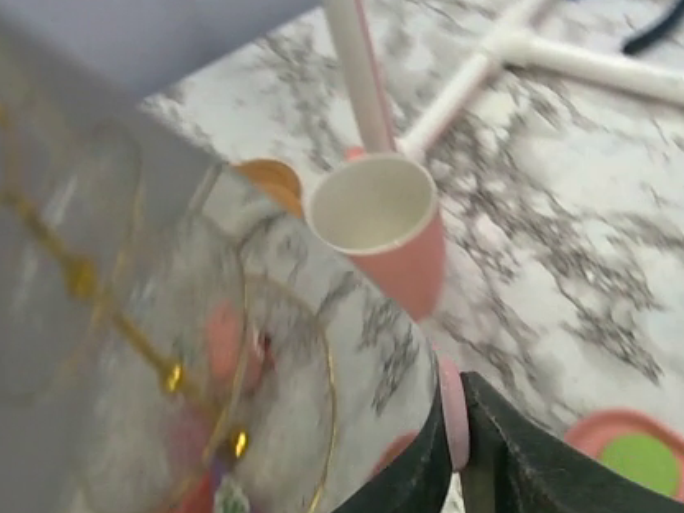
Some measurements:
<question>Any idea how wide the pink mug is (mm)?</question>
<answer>95</answer>
